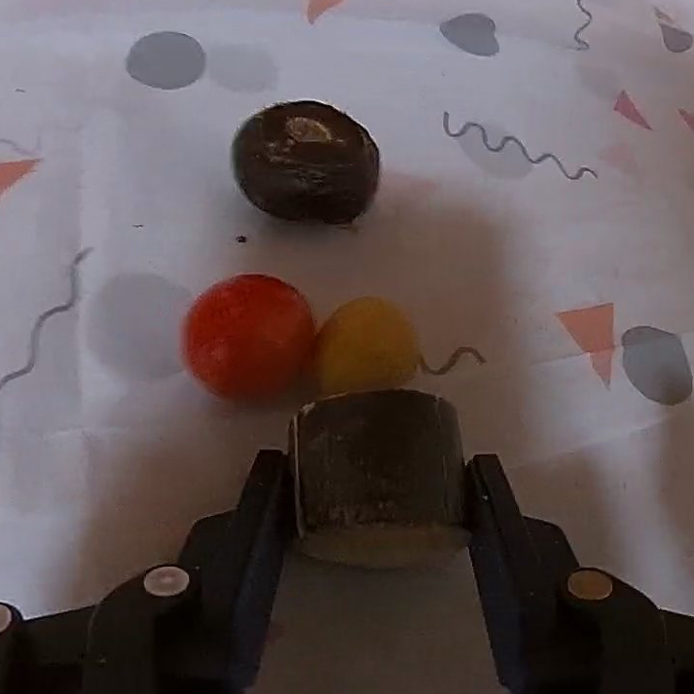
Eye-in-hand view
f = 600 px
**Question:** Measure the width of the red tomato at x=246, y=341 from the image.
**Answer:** 1.2 inches

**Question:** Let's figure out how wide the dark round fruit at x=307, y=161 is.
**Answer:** 1.7 inches

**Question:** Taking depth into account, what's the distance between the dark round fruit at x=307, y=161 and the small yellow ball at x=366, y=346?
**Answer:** 2.3 inches

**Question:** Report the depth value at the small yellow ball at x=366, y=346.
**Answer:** 5.1 inches

